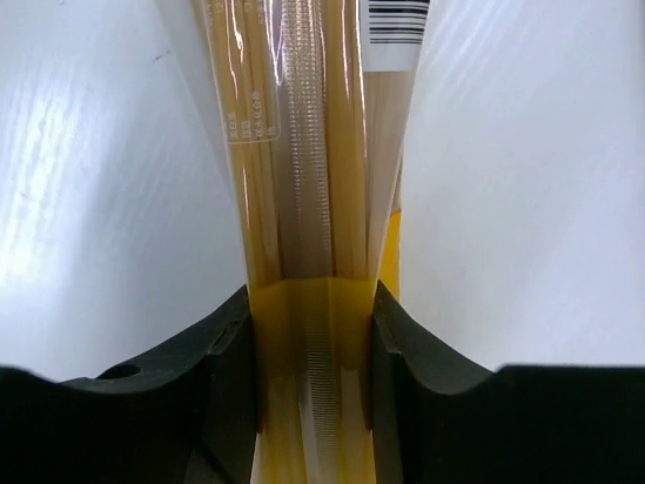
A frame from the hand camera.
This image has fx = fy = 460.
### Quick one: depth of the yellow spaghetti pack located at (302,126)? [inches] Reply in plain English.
Its depth is about 4.0 inches.

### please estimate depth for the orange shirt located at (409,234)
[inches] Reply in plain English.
I don't see the orange shirt anywhere in the frame.

